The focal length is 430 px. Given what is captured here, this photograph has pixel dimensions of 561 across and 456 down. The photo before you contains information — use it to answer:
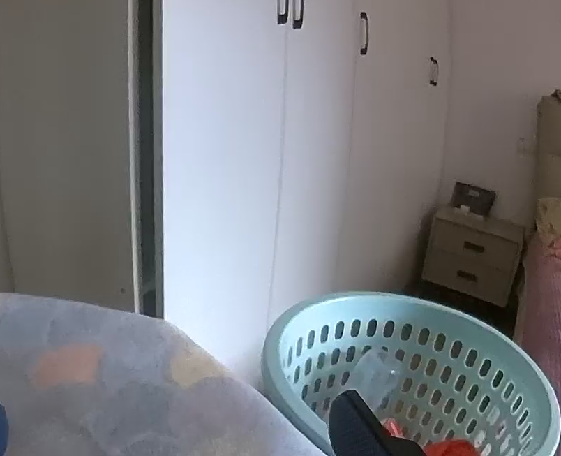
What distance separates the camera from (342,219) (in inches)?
48.75

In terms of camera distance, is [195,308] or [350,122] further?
[350,122]

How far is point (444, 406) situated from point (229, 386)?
29.8cm

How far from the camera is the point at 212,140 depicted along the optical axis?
0.666 meters

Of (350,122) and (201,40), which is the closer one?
(201,40)

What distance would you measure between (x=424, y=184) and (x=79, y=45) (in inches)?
67.64

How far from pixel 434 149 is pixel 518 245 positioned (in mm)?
620

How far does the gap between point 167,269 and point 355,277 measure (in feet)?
3.008

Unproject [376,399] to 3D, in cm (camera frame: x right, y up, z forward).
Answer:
(11.9, -19.1, 46.5)

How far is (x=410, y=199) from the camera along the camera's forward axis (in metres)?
1.826

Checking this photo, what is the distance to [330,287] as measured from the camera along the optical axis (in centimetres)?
128.2

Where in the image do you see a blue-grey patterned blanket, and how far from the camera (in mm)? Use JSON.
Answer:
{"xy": [29, 449], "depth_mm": 176}

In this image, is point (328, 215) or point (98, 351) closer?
point (98, 351)

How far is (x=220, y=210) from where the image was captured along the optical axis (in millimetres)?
727

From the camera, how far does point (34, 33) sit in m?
0.682

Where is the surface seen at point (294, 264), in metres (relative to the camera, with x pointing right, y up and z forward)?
(0.035, -0.086, 1.039)

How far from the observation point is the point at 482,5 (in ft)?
6.502

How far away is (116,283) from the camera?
2.224ft
